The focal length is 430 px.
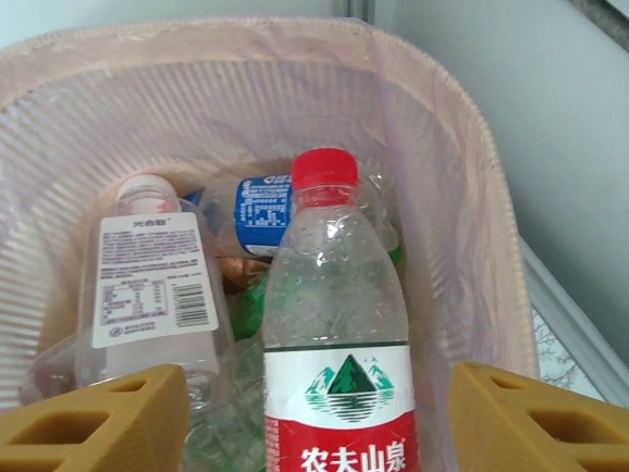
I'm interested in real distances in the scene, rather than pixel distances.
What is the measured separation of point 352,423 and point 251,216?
140 mm

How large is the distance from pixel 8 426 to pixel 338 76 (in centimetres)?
16.4

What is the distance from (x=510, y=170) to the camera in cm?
53.4

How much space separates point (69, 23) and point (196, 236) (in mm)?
324

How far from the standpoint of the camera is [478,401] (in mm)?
79

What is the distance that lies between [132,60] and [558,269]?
540 mm

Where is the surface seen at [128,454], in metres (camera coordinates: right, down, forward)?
(-0.029, 0.035, 0.068)

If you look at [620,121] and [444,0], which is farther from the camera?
[444,0]

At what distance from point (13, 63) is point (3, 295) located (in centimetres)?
12.0

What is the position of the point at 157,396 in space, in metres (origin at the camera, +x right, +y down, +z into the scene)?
(-0.029, 0.029, 0.079)

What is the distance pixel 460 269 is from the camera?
0.570ft

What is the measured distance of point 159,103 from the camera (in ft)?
0.710

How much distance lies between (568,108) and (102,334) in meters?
0.443

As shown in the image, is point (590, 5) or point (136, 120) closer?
point (136, 120)

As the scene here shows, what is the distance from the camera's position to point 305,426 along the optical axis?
0.148 m

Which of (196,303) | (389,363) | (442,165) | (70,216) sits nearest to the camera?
(389,363)

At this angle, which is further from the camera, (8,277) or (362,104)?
(8,277)

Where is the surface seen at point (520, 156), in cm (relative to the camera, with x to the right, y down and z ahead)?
(24.6, -9.6, 50.7)

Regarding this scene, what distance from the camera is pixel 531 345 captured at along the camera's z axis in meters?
0.130

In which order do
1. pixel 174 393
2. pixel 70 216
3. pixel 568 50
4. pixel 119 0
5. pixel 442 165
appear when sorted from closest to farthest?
pixel 174 393 < pixel 442 165 < pixel 70 216 < pixel 568 50 < pixel 119 0

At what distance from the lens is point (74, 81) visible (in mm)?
199

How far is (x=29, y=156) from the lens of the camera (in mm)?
216

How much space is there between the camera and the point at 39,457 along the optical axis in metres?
0.059
